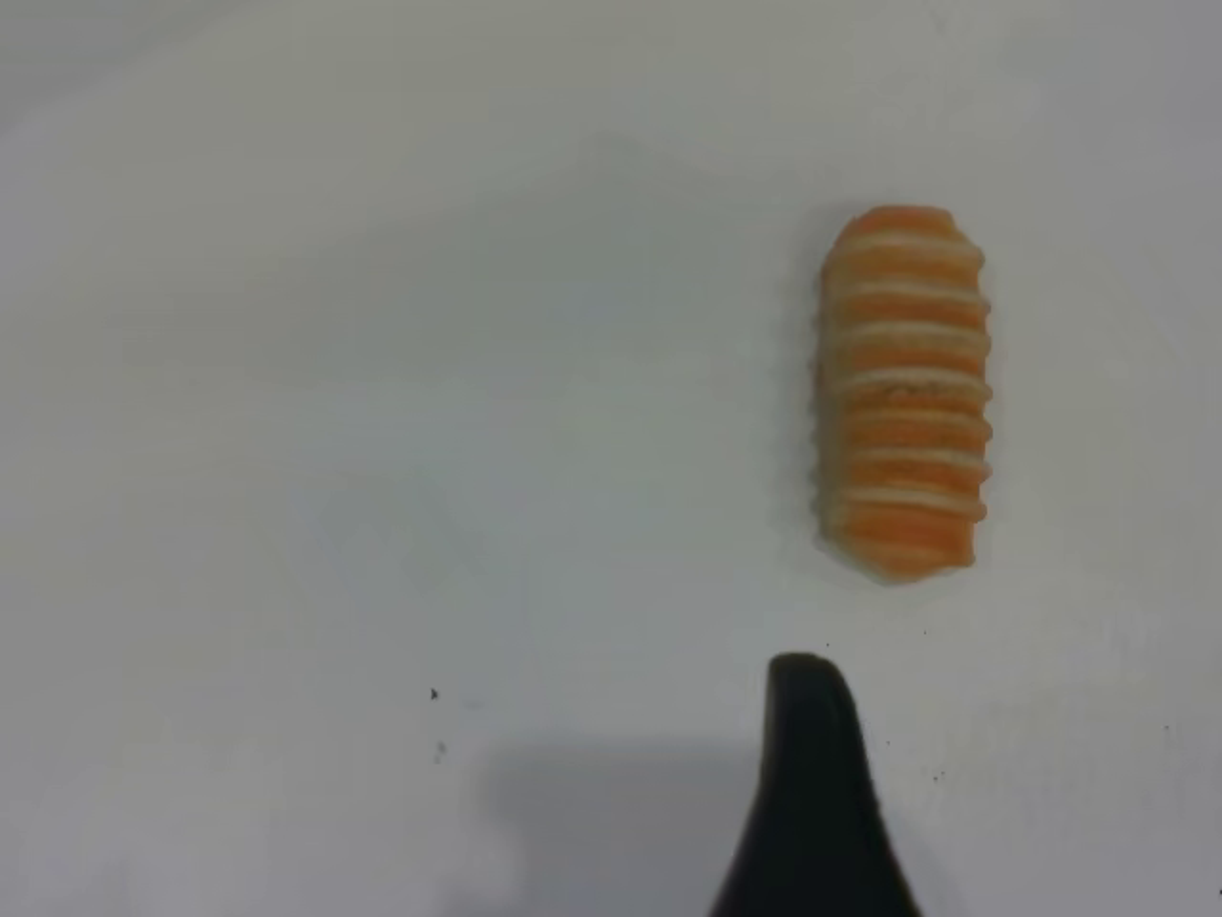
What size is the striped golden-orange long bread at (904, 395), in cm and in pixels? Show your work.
True size ≈ 15.0 cm
Edge pixels: (904, 207), (904, 579)
Apparent size = 579 - 207 = 372 px
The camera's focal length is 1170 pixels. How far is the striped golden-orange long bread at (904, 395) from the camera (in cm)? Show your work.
Depth = focal length * true size / apparent size = 1170 * 15.0 / 372 = 47.2 cm
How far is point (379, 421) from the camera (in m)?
0.486
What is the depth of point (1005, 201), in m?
0.495
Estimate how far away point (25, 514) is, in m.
0.484
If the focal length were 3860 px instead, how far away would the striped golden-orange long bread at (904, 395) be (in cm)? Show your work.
Depth = focal length * true size / apparent size = 3860 * 15.0 / 372 = 155.6 cm
